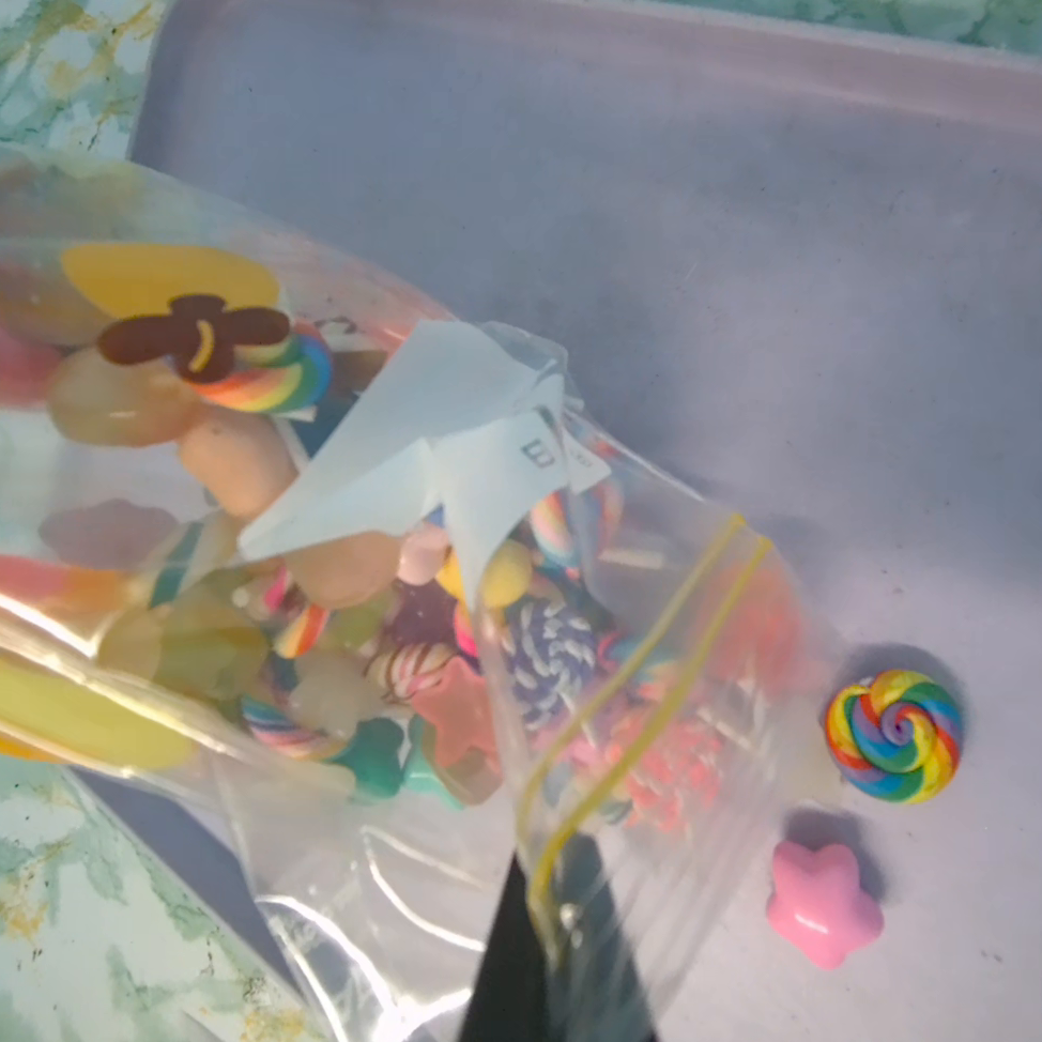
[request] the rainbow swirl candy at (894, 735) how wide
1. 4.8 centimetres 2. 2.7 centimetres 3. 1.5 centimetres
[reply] 2
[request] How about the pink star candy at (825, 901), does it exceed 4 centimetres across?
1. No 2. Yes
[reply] 1
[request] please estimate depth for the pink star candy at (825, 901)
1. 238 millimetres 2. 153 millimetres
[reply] 2
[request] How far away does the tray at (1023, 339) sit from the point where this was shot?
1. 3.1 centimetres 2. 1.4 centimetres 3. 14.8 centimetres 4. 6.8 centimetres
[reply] 3
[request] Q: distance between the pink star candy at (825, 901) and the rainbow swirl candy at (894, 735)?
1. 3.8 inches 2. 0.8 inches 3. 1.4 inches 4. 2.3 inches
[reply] 3
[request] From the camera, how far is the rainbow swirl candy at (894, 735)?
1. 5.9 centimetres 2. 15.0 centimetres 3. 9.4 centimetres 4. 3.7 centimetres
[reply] 2
